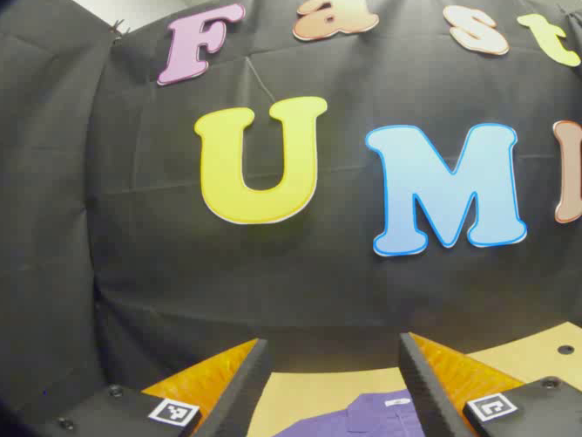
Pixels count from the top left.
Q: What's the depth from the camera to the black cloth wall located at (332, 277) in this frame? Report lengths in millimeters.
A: 647
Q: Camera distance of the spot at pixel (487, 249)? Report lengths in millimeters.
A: 562
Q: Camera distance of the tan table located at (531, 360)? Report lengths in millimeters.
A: 427
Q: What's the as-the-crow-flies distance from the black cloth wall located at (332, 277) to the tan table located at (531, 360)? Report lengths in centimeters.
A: 62.2
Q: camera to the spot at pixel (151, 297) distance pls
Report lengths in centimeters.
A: 77.6
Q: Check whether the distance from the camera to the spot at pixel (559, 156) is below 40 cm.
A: nope
